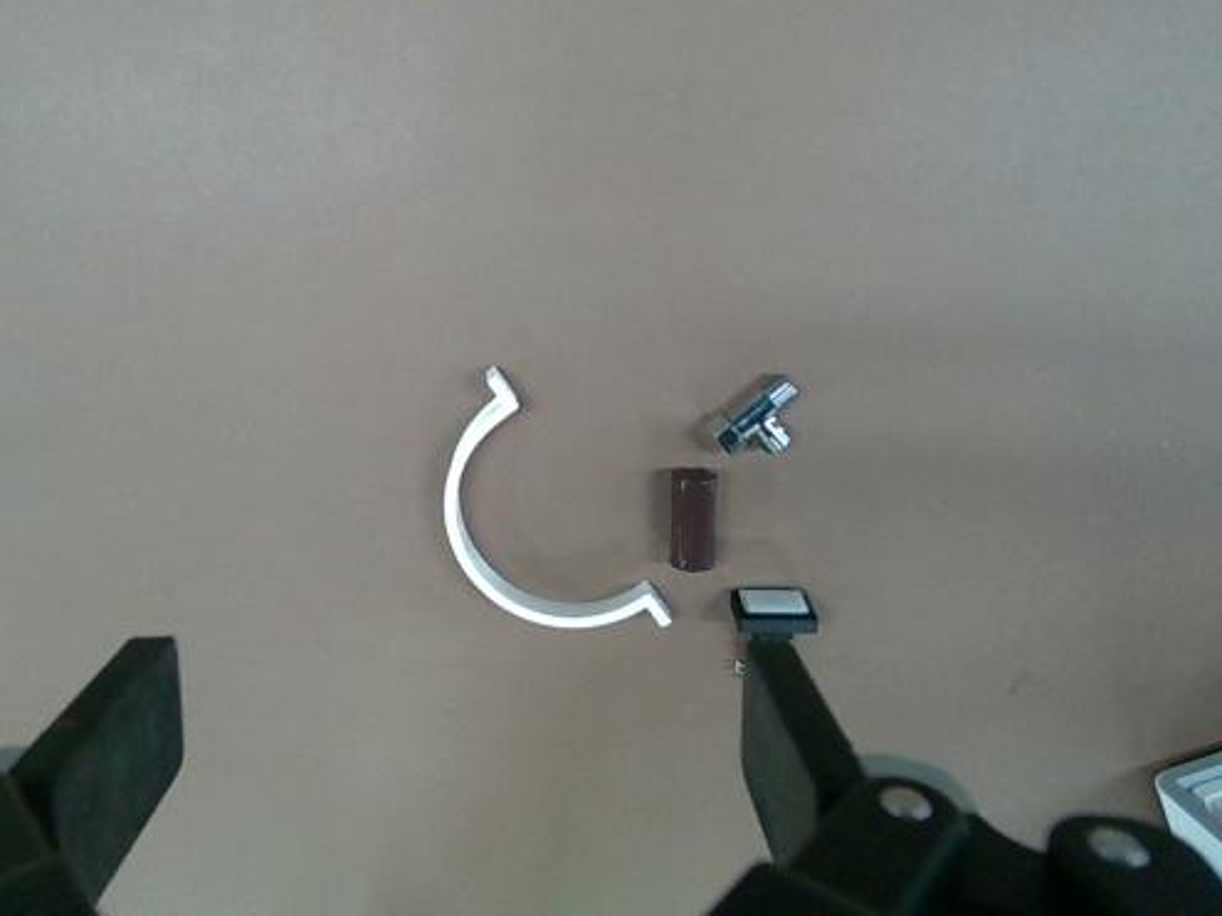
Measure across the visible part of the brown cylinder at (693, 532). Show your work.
True size ≈ 6.6 cm
Edge pixels: (693, 467), (693, 571)
Apparent size = 571 - 467 = 104 px
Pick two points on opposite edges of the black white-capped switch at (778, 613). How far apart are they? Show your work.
True size ≈ 5.1 cm
Edge pixels: (734, 613), (815, 613)
Apparent size = 815 - 734 = 81 px
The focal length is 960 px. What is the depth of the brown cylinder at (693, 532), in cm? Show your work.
Distance from the camera = focal length × true size / apparent size = 960 × 6.6 / 104 = 60.9 cm
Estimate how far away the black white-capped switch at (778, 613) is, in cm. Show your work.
Distance from the camera = focal length × true size / apparent size = 960 × 5.1 / 81 = 60.4 cm
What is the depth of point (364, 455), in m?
0.63
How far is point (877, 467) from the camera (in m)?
0.62
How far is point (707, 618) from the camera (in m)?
0.64
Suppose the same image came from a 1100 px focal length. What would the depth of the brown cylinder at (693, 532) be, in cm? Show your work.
Distance from the camera = focal length × true size / apparent size = 1100 × 6.6 / 104 = 69.8 cm
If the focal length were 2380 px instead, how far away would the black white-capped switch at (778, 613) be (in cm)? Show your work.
Distance from the camera = focal length × true size / apparent size = 2380 × 5.1 / 81 = 149.9 cm
